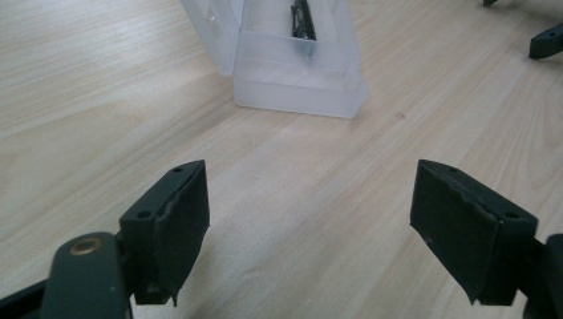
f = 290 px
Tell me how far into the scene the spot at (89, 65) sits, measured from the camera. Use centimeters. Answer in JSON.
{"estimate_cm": 16.1}
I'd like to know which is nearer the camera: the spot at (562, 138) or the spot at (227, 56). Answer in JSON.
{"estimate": "spot at (227, 56)"}
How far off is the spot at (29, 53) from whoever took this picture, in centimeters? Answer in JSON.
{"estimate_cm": 15.9}
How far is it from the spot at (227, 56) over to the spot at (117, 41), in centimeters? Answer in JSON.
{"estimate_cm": 8.5}
